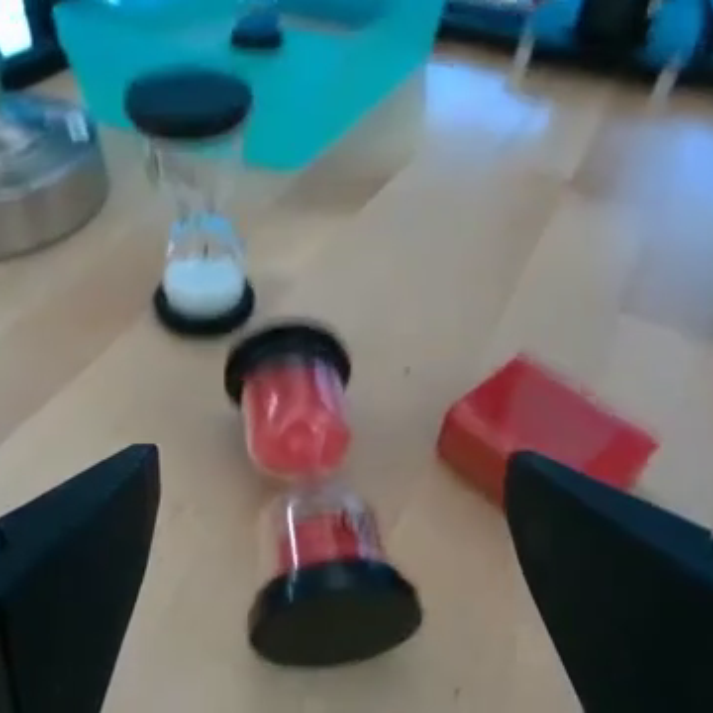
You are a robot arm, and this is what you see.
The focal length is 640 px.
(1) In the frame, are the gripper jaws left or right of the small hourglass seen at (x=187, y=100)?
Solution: right
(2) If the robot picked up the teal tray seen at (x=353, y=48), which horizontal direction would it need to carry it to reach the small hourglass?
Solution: left
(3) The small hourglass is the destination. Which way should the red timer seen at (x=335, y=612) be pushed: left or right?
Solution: left
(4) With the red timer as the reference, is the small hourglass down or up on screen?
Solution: up
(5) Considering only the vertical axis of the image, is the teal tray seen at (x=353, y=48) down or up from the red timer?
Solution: up
